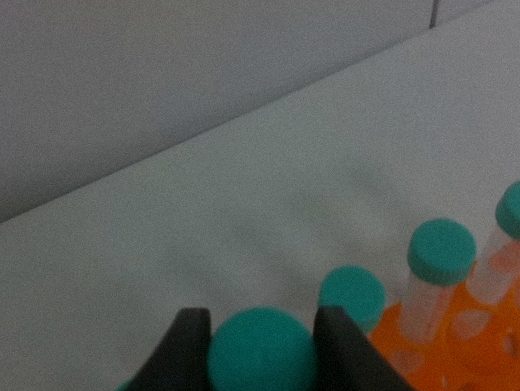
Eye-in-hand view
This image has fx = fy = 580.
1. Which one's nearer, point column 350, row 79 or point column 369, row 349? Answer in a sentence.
In the comparison between point column 350, row 79 and point column 369, row 349, the closer to the camera is point column 369, row 349.
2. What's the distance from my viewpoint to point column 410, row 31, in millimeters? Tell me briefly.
The camera depth at point column 410, row 31 is 435 millimetres.
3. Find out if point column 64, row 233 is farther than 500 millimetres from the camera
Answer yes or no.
no
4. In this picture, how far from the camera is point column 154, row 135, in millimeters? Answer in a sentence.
From the viewpoint of this photo, point column 154, row 135 is 388 millimetres away.
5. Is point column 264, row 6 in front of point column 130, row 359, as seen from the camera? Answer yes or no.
no
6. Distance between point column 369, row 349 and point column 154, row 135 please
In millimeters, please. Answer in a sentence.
A string stretched from point column 369, row 349 to point column 154, row 135 would measure 313 millimetres.
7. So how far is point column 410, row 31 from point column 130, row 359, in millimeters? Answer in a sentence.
The direct distance between point column 410, row 31 and point column 130, row 359 works out to 303 millimetres.
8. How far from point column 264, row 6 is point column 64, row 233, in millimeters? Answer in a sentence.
distance from point column 64, row 233 to point column 264, row 6 is roughly 182 millimetres
